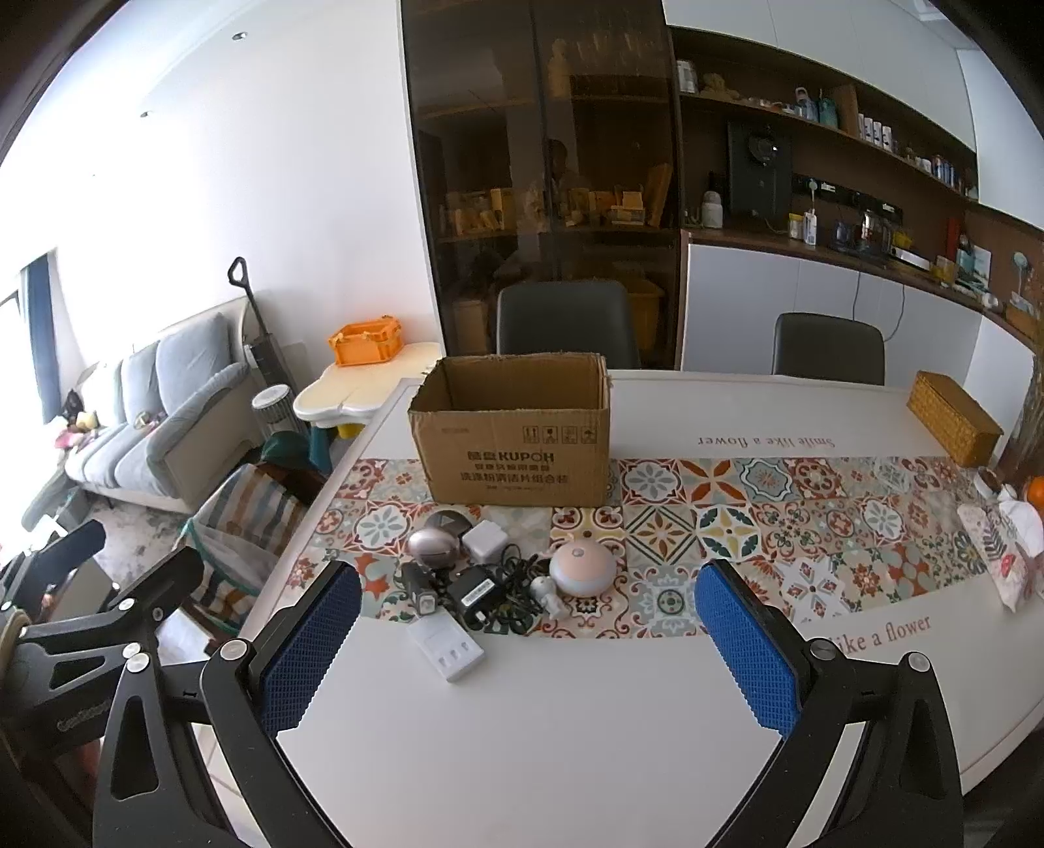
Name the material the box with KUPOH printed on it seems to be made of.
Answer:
Corrugated cardboard
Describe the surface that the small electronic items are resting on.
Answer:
They are on a white table decorated with a band of colourful patterned tiles.
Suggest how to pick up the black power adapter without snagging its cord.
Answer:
Grip the adapter body and lift slowly
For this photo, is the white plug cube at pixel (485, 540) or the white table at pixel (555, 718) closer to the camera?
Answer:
the white table
